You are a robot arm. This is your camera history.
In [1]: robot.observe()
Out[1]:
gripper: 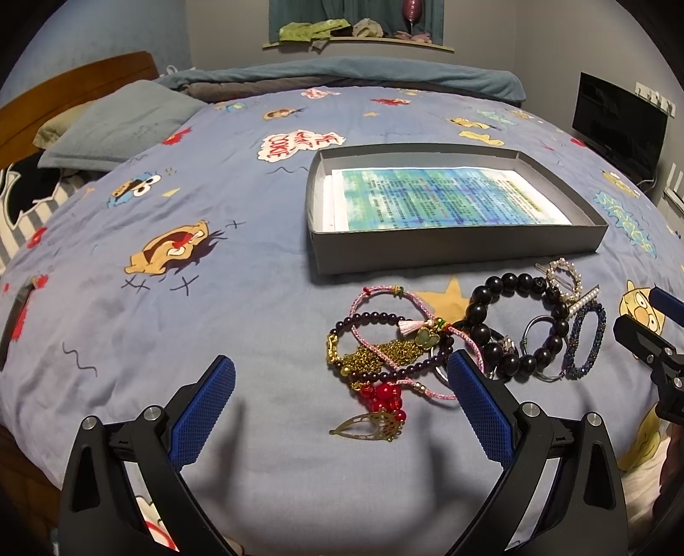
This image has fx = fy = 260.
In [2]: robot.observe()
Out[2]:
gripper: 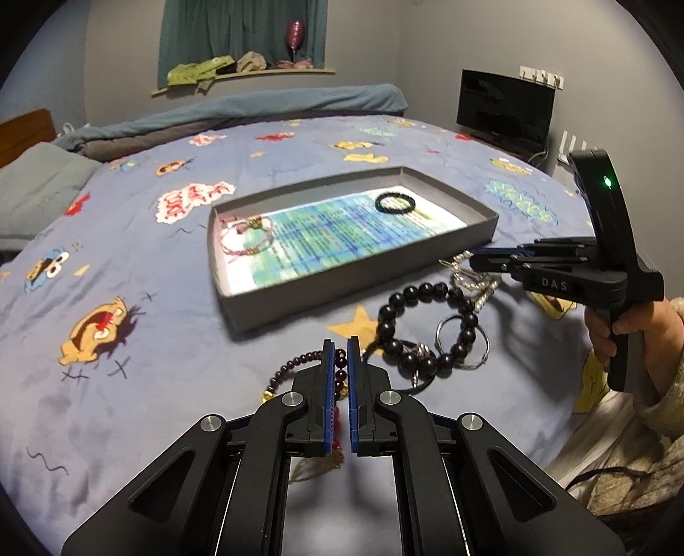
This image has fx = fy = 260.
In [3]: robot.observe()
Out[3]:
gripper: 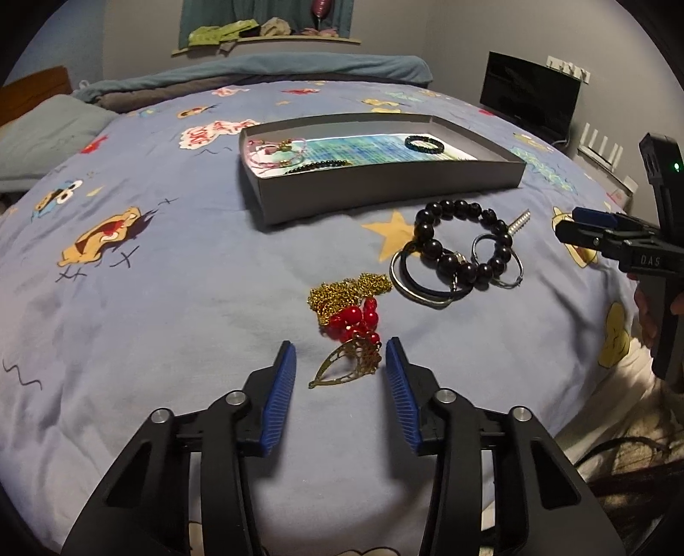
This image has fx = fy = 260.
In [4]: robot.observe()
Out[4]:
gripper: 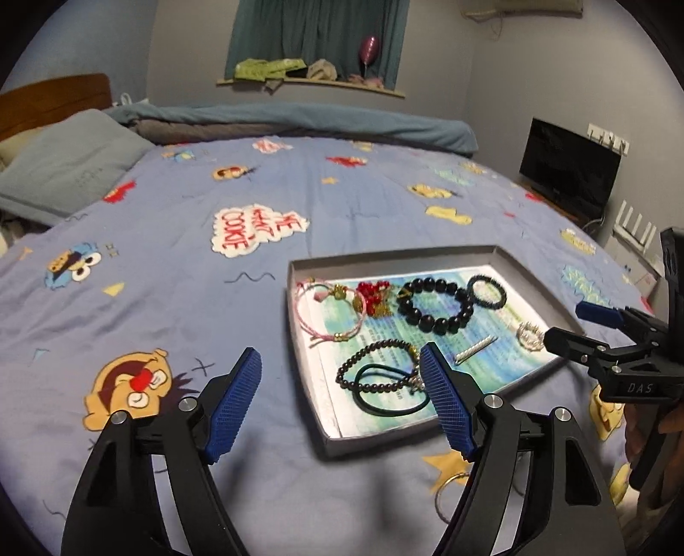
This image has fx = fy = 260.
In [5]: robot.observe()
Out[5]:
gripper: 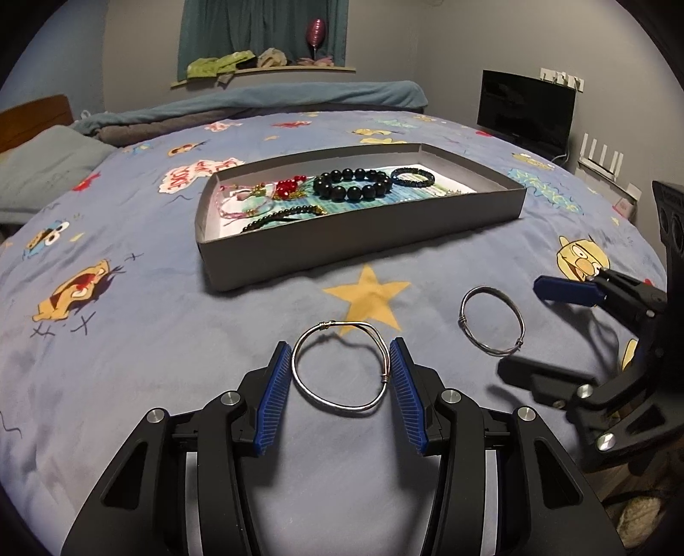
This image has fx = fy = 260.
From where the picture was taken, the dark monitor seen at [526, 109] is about 105.1cm away.
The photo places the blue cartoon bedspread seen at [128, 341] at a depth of 11.6cm.
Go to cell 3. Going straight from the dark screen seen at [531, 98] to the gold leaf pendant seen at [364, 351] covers 183.4cm.
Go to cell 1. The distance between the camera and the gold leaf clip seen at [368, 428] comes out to 12.7cm.
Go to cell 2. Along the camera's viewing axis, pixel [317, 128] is 84.4cm out.
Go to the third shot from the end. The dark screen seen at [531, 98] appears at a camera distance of 100.7cm.
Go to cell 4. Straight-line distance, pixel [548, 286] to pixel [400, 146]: 99.1cm.
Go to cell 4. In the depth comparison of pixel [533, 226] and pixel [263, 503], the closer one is pixel [263, 503].
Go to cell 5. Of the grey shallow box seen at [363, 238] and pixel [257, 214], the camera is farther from pixel [257, 214].
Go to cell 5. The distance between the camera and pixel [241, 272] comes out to 15.0cm.
